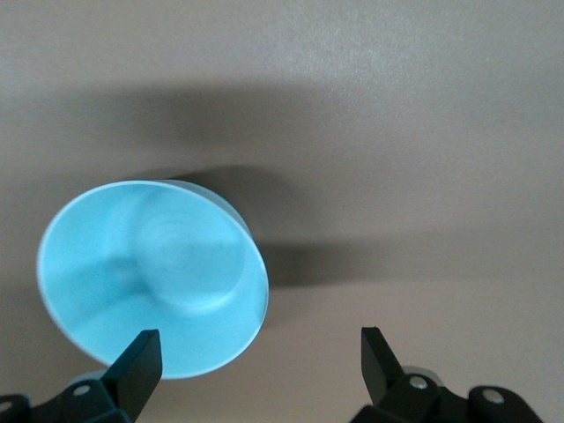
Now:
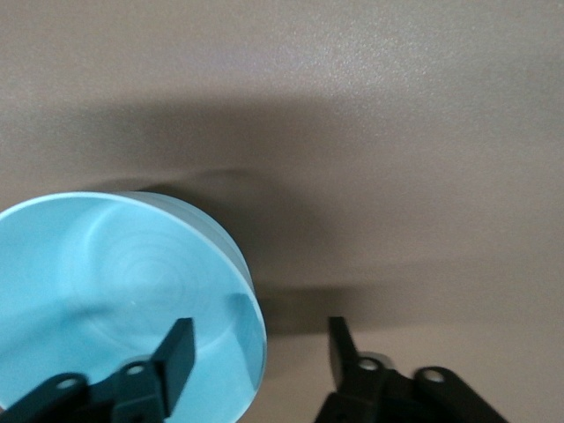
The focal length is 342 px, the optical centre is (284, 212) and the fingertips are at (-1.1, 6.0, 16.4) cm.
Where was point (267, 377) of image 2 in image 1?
[268, 324]
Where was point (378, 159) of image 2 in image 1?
[368, 141]
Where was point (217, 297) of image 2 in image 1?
[229, 263]
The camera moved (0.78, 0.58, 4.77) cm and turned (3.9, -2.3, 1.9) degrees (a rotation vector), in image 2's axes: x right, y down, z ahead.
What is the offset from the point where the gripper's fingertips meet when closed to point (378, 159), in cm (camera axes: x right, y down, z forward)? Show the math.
In image 1: (368, 141)
Lens distortion: small
With the camera's turn undone = (368, 141) rotated by (-3.9, 2.3, -1.9) degrees = (380, 161)
Disparity in x = 380 - 378 = 2 px, too small to triangulate
Depth by eye ≈ 15.5 cm
Right of the camera = (x - centre x) · depth / focal length = (378 - 284) · 15.5 / 342 = 4.3 cm
Down from the camera = (y - centre y) · depth / focal length = (159 - 212) · 15.5 / 342 = -2.4 cm
Offset = (right, down, depth) - fingertips = (4.3, -2.4, 15.5) - (-1.1, 6.0, 16.4) = (5.4, -8.4, -0.9) cm
Between the fingers? no
